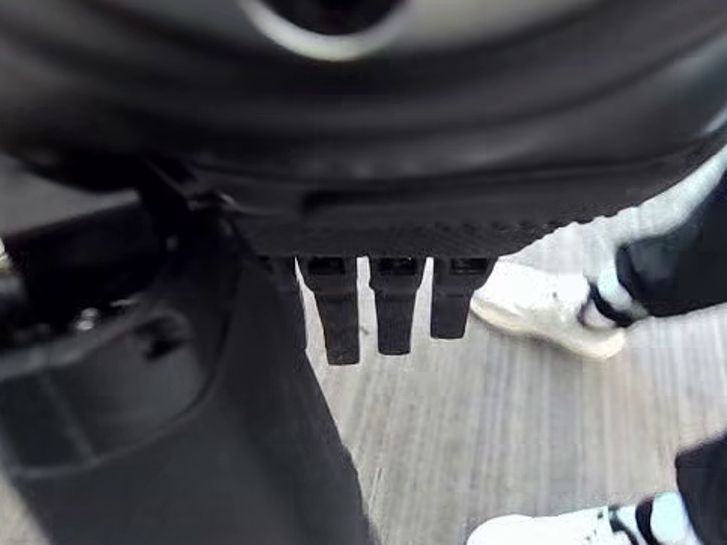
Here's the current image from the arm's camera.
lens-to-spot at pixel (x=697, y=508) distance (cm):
39.3
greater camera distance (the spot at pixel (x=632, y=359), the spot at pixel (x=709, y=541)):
spot at pixel (x=632, y=359)
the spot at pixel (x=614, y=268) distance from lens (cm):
61.1
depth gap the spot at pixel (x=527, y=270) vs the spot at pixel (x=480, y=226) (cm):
59.5
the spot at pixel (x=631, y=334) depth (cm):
70.5
